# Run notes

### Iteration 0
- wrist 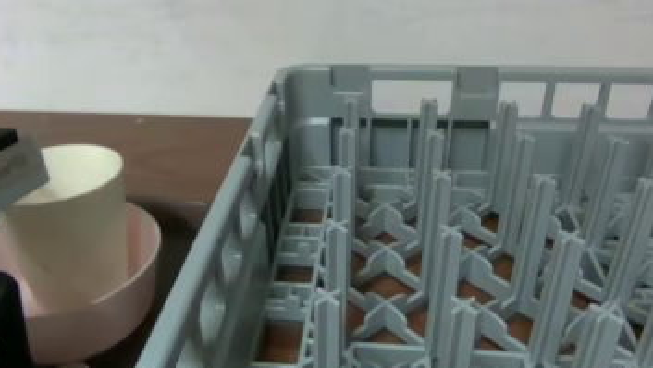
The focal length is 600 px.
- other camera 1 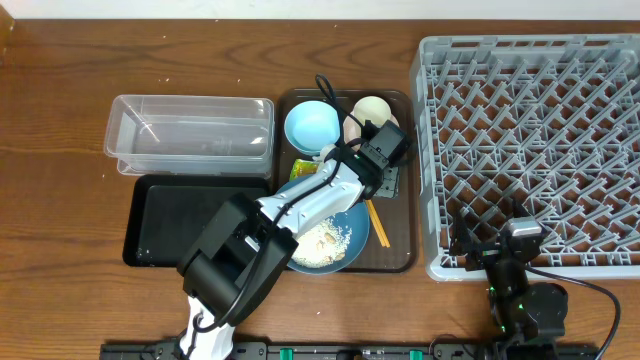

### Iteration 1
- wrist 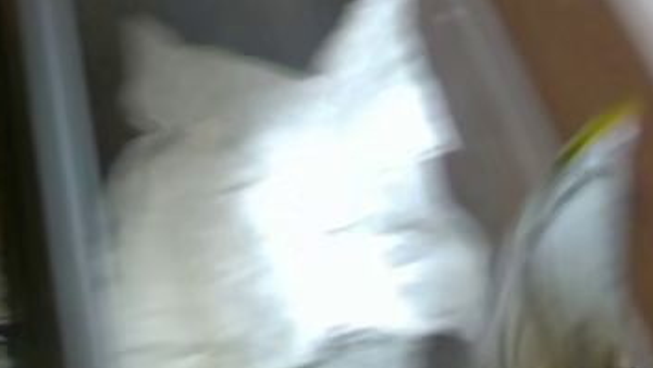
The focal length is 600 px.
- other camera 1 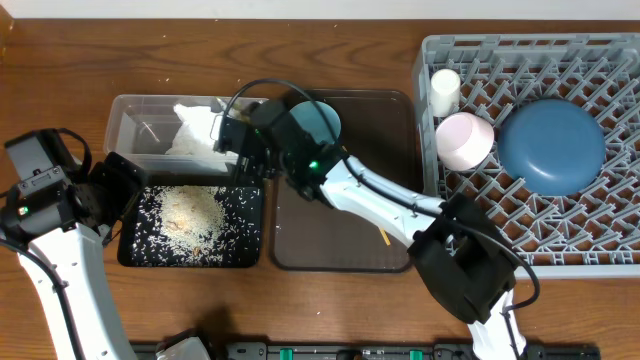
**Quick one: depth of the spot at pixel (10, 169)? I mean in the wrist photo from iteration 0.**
234 mm

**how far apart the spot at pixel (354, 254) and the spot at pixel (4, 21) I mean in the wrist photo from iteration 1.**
174 mm

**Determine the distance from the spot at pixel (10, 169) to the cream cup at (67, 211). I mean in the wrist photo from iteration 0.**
68 mm

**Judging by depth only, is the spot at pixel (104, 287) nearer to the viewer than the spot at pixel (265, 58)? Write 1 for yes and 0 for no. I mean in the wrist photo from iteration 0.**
1

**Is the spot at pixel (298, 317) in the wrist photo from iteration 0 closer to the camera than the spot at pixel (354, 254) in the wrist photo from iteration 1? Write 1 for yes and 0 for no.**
0

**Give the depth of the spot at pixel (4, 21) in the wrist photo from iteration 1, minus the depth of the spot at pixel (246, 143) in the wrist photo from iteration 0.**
-86 mm

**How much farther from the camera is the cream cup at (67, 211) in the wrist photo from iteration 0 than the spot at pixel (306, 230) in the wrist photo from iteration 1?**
78 mm

